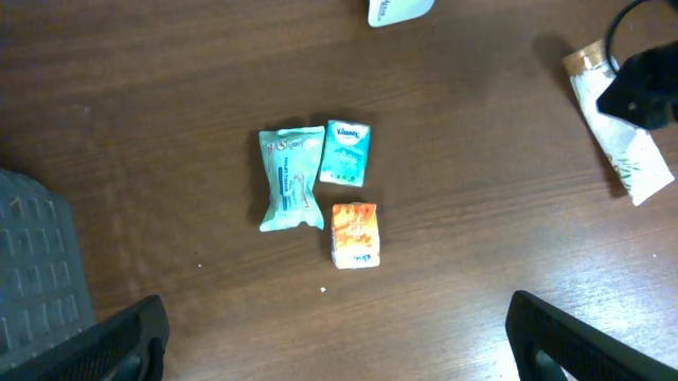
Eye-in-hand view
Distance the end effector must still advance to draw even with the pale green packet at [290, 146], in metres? 0.307 m.
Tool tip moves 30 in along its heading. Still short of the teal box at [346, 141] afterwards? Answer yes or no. No.
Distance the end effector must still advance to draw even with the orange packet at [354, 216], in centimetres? 28.1 cm.
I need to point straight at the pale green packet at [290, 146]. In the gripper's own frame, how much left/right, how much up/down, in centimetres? Left 5.7 cm and down 5.6 cm.
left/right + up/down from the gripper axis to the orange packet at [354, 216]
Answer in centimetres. Right 1.6 cm and down 13.4 cm.
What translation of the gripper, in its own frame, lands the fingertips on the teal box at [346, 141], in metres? Right 0.007 m, down 0.056 m and forward 0.325 m.
